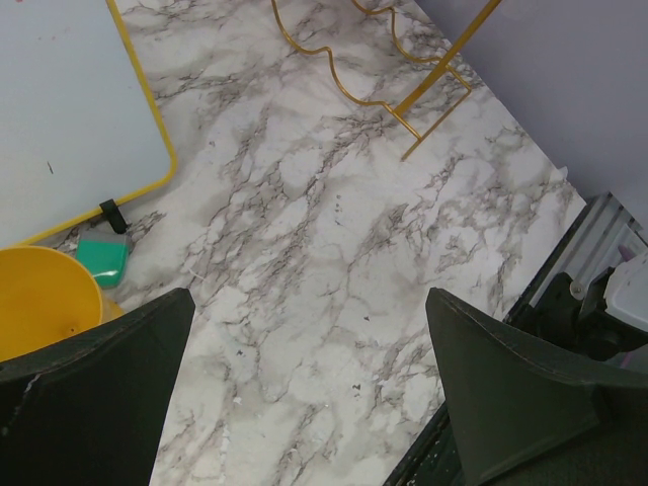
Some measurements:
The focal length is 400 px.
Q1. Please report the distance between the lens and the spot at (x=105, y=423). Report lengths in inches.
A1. Approx. 3.6 inches.

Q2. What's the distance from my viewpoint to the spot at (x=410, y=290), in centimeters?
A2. Approx. 50.8 centimeters.

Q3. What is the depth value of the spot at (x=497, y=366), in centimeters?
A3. Approx. 9.0 centimeters.

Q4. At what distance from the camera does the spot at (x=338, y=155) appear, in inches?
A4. Approx. 20.8 inches.

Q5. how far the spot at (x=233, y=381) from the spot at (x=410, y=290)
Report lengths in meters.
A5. Approx. 0.242 meters.

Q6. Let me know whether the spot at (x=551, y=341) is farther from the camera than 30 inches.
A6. No.

